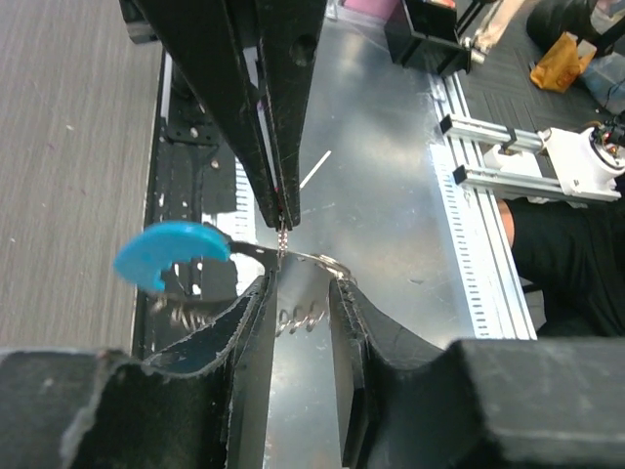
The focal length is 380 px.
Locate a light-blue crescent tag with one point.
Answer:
[166,256]

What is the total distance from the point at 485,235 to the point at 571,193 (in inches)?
9.72

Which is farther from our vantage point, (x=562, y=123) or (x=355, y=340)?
(x=562, y=123)

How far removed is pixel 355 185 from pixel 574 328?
55.1 centimetres

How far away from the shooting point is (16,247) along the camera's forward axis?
0.406 meters

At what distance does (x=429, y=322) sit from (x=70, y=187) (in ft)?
1.656

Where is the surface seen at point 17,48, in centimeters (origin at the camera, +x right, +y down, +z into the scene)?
(-38.6, -24.5, 49.5)

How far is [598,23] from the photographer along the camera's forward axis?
7.976 ft

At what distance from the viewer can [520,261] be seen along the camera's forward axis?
2.641 ft

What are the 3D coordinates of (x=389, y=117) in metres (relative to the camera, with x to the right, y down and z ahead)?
(0.139, -0.217, 0.700)

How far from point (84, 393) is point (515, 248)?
87.1 cm

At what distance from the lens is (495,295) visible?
2.058ft

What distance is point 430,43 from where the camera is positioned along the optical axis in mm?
714

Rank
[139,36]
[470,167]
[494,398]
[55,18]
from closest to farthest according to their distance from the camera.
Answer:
[494,398], [139,36], [55,18], [470,167]

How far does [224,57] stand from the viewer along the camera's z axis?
0.109 metres

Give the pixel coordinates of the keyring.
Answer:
(314, 260)

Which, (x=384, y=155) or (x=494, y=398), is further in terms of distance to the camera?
(x=384, y=155)

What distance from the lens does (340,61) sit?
71.2 cm

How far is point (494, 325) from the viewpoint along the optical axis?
0.601 meters
